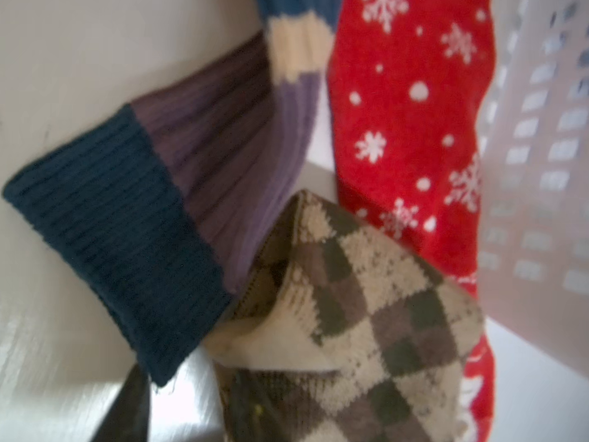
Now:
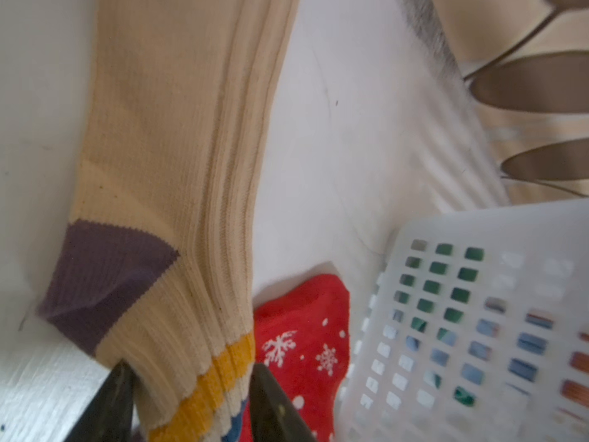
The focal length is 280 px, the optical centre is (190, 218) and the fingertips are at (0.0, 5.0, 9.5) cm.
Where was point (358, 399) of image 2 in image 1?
[512, 130]
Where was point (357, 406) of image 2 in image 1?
[511, 140]
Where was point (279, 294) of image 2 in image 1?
out of view
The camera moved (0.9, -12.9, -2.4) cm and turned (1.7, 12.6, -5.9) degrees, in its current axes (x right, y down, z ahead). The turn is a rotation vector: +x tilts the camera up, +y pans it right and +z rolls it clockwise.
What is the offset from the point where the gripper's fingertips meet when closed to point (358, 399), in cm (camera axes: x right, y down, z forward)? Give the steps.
Same point in image 1: (512, 130)
Lens distortion: small
With the camera's turn undone = (512, 130) rotated by (-1.7, -12.6, 5.9) degrees = (400, 179)
Parallax in y = 179 − 399 = -220 px
Pixels from centre = 179 − 218 = -39 px
Depth = (focal length × move down − pixels from centre × move ahead) / parallax = (280 × (-12.9) − (-39) × (-2.4)) / (-220) = (-3612 − 93.6) / (-220) = -3705.6 / (-220) = 16.8 cm
Right of the camera ≈ 10.1 cm
Down from the camera ≈ 10.2 cm
From the fingertips = (right, down, depth) − fingertips = (10.1, 10.2, 16.8) − (0.0, 5.0, 9.5) = (10.1, 5.2, 7.3) cm
Would closing now pinch that exact spot? no
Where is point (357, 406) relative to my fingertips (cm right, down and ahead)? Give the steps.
Same point in image 1: (511, 140)
Lens distortion: small
With the camera's turn undone = (511, 140) rotated by (-1.7, -12.6, 5.9) degrees = (399, 187)
Parallax in y = 187 − 406 = -219 px
Pixels from centre = 187 − 218 = -31 px
Depth = (focal length × move down − pixels from centre × move ahead) / parallax = (280 × (-12.9) − (-31) × (-2.4)) / (-219) = (-3612 − 74.4) / (-219) = -3686.4 / (-219) = 16.8 cm
Right of the camera ≈ 10.1 cm
Down from the camera ≈ 10.6 cm
From the fingertips = (right, down, depth) − fingertips = (10.1, 10.6, 16.8) − (0.0, 5.0, 9.5) = (10.1, 5.6, 7.3) cm
Would closing now pinch that exact spot? no
